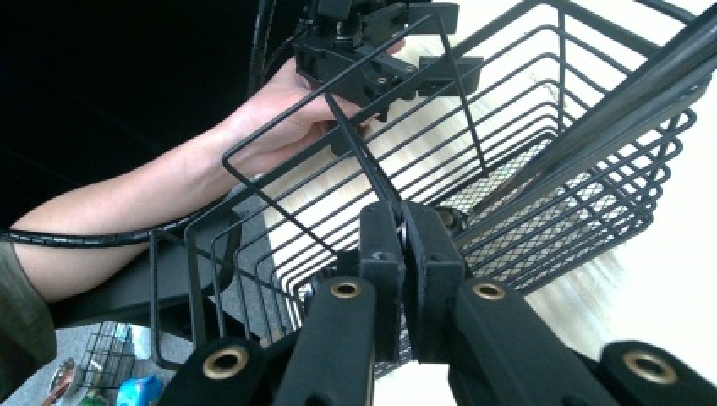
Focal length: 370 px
(1) Determine the additional camera distance of the point at (53, 388) over the point at (633, 132). Use a full sentence.
Solution: From the camera, the point at (53, 388) is more distant than the point at (633, 132) by 999 millimeters.
(2) Say whether the point at (327, 296) is located less than 30 millimeters from the camera that shot this. Reply YES or NO.
Solution: NO
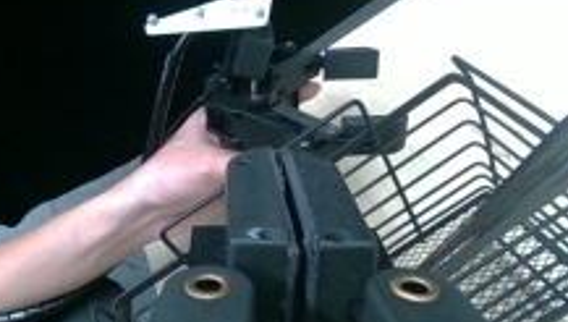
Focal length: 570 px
(3) Determine the additional camera distance of the point at (438, 37) over the point at (58, 250). Use a full sentence.
Solution: From the camera, the point at (438, 37) is more distant than the point at (58, 250) by 108 millimeters.
(4) Say whether the point at (69, 6) is located less than 1800 millimeters from the camera that shot this. Reply YES or NO.
Solution: YES
